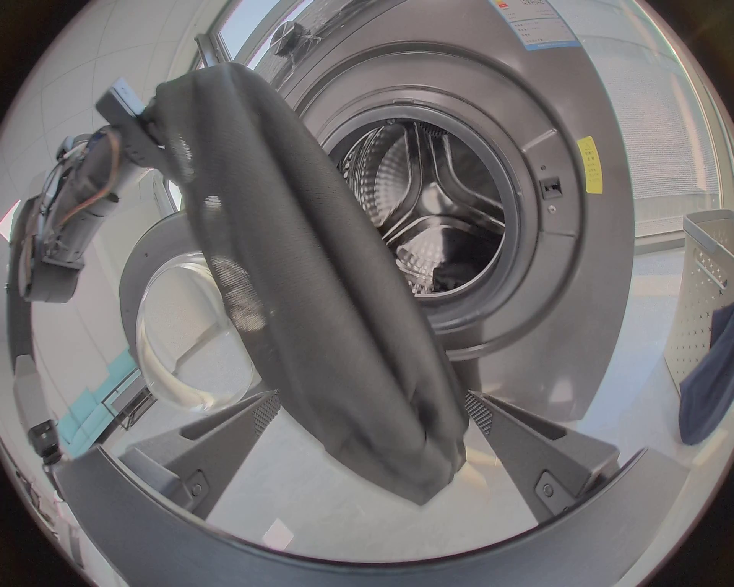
Input: How far into the scene is the spot at pixel (410,227), counting from the camera?
A: 15.0 cm
B: 53.6 cm
C: 28.4 cm
D: 101.4 cm
Output: B
Input: How far into the scene is the spot at pixel (443,241), counting from the camera?
A: 30.9 cm
B: 51.7 cm
Output: B
Input: How far into the scene is the spot at pixel (505,299), counting from the camera?
A: 48.3 cm
B: 22.2 cm
Output: B
